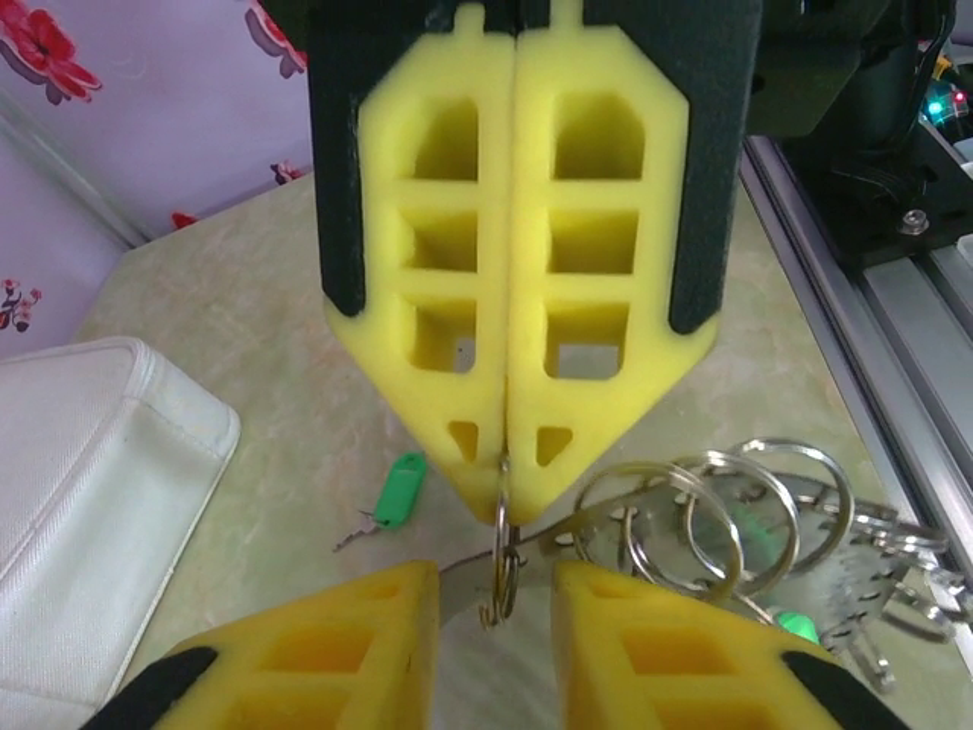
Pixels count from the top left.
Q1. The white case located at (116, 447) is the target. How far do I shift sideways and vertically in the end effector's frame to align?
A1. 22.3 centimetres to the left, then 14.0 centimetres down

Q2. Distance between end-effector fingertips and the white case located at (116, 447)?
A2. 33.5 centimetres

